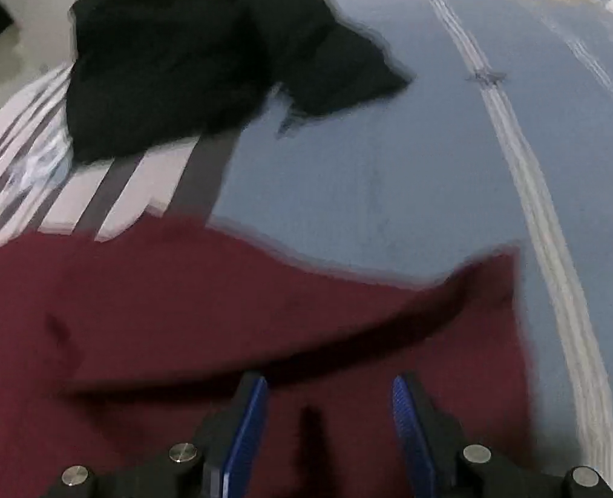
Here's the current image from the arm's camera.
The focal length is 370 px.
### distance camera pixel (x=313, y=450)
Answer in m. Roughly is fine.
The camera is 0.14 metres from pixel (x=313, y=450).

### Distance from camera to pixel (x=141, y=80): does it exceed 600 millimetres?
No

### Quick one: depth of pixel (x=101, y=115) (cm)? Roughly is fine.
32 centimetres from the camera.

